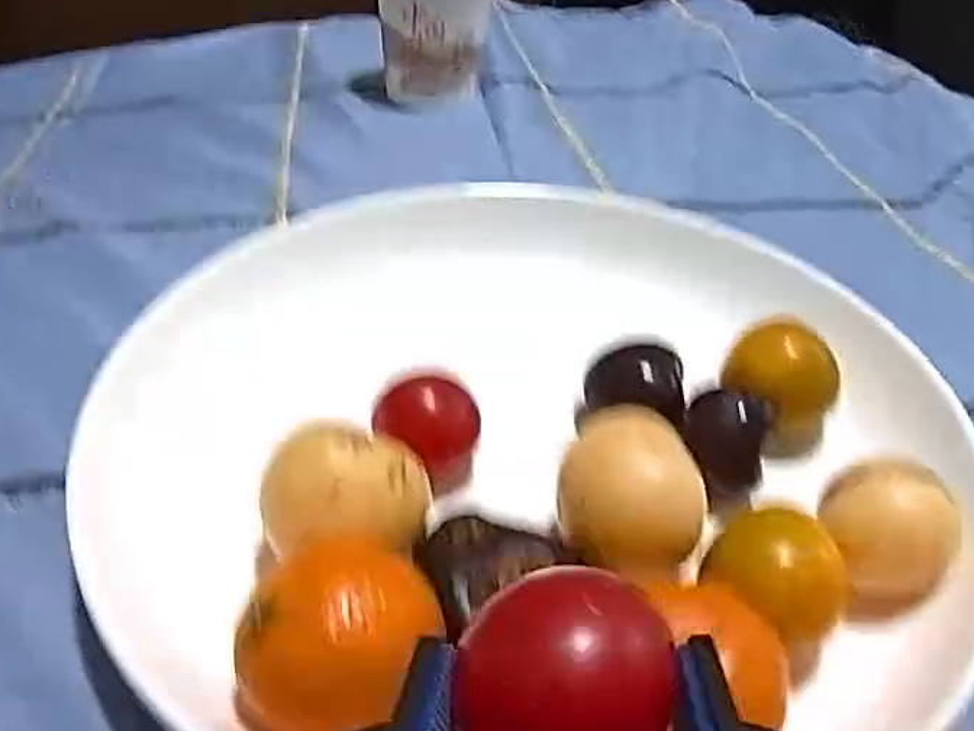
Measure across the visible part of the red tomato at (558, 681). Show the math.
Physical span: about 2.9 cm
Endpoints: (456, 674), (677, 690)
Apparent span = sqrt((677 - 456)^2 + (690 - 674)^2) = 222 px
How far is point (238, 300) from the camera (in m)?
0.27
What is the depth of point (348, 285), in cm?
30.2
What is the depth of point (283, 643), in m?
0.16
